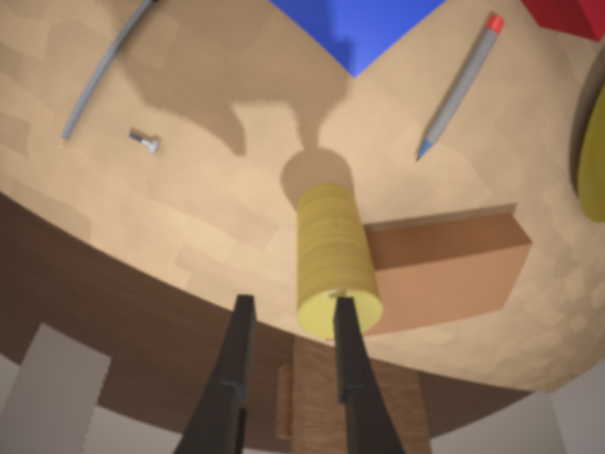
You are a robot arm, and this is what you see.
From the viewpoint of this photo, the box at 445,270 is 7 in away.
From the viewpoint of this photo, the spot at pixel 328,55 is 6 in away.
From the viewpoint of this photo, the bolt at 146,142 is 6 in away.
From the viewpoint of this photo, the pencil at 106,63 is 5 in away.
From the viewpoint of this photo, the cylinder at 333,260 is 5 in away.
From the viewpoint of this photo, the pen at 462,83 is 6 in away.
